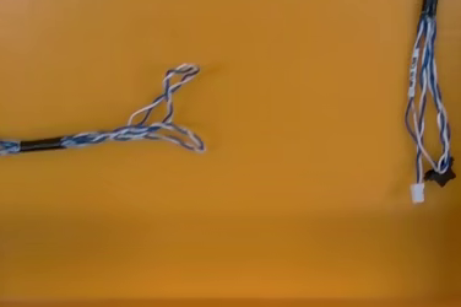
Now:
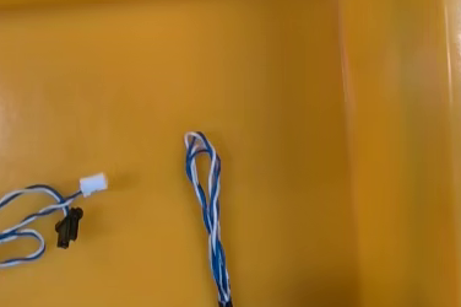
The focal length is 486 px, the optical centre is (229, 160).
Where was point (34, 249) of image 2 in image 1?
out of view
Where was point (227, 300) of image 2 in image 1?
out of view
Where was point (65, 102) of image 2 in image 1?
out of view
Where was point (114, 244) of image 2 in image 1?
out of view
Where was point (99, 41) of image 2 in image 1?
out of view
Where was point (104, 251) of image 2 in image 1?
out of view
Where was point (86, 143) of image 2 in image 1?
out of view
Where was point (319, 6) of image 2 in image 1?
out of view
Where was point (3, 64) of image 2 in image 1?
out of view
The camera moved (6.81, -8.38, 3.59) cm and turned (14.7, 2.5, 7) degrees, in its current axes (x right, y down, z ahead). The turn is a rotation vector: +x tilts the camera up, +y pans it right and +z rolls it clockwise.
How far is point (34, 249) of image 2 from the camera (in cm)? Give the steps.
In image 1: out of view, so can't triangulate
Estimated depth ≈ 17.0 cm
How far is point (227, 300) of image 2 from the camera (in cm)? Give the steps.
In image 1: out of view, so can't triangulate
Estimated depth ≈ 17.3 cm
